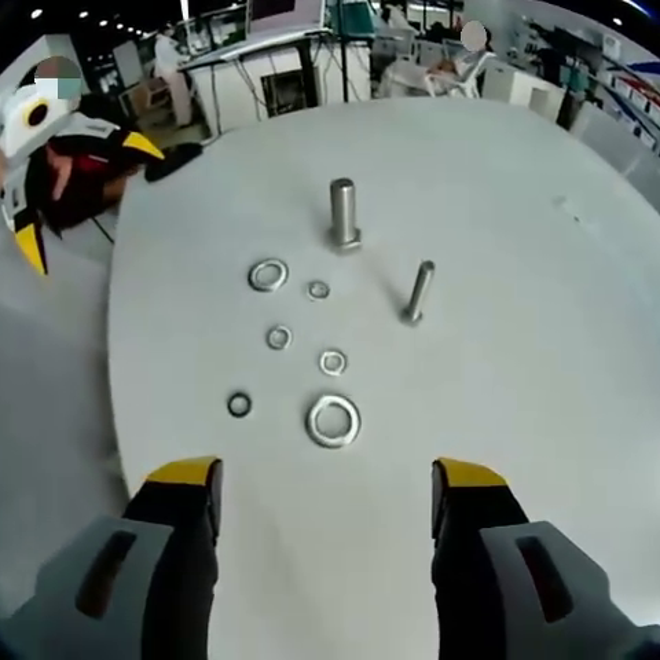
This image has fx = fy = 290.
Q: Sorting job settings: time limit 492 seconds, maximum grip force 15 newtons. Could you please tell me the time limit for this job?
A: 492 seconds
Q: the large washer at (334,420) how wide
Roughly is fine.
A: 3 cm or so.
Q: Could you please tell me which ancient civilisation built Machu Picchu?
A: The Inca
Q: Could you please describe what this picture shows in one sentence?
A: Two gripper jaws with yellow tips reach over a pale table holding two metal bolts and six metal rings, with people and equipment in a room behind it.
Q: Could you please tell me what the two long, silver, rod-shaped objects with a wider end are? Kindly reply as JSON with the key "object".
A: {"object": "bolts"}
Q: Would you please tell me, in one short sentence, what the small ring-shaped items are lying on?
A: They are lying on a pale table.
